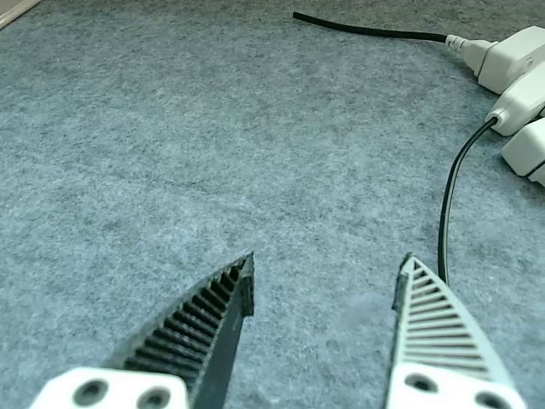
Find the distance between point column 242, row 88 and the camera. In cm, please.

28.6 cm

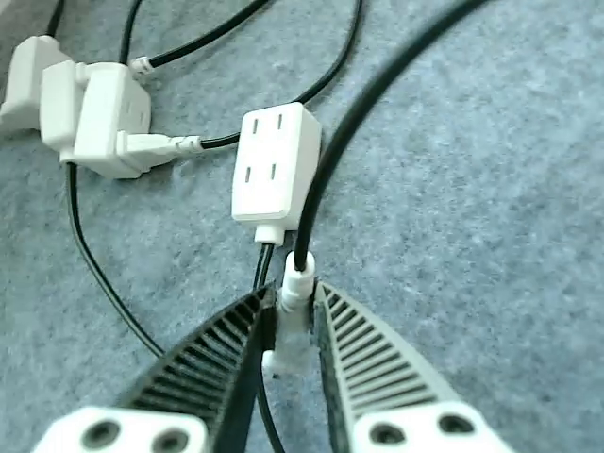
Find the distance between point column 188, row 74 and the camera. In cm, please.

23.0 cm

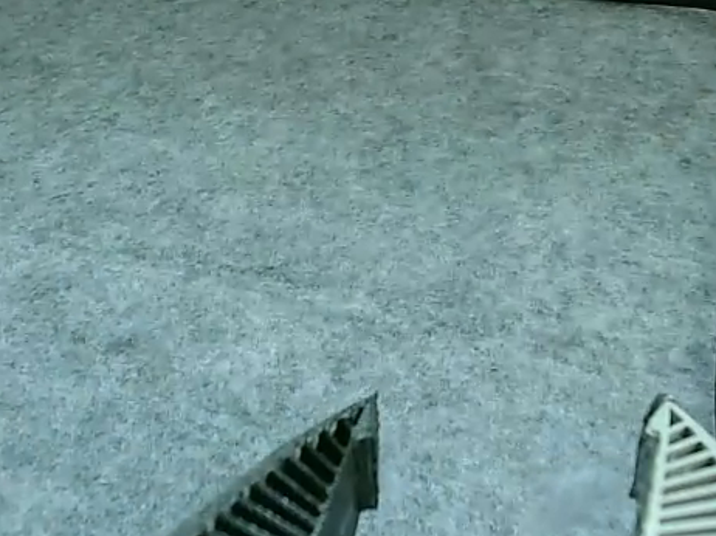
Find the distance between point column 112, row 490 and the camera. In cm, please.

19.4 cm

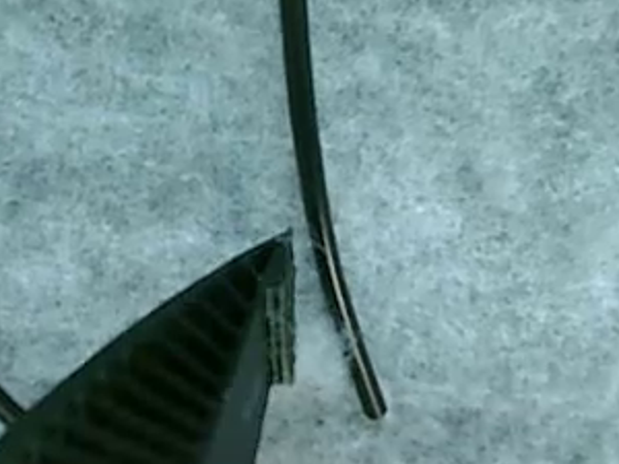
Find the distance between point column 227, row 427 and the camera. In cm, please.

10.5 cm

